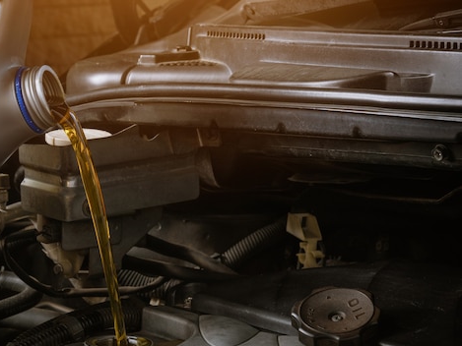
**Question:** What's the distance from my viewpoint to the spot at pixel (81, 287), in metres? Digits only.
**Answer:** 1.105

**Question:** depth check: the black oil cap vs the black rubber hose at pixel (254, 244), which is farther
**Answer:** black rubber hose

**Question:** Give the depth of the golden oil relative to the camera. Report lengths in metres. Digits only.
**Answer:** 0.967

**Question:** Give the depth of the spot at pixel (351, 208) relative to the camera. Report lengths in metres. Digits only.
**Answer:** 1.122

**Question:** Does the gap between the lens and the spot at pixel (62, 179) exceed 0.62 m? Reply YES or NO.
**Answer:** YES

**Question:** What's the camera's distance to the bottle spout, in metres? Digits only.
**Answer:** 0.872

